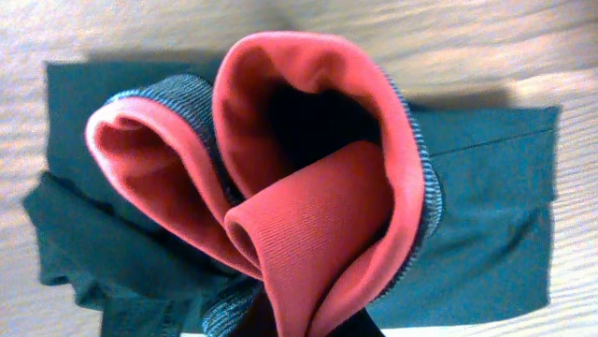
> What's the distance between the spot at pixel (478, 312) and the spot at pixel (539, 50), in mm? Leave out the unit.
182
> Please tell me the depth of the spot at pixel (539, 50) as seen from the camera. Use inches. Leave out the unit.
8.2
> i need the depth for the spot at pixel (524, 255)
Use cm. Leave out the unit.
19.0
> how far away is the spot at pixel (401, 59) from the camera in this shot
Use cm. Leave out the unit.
20.1
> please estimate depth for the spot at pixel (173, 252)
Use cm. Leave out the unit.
18.2
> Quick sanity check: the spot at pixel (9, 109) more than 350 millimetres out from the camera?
no
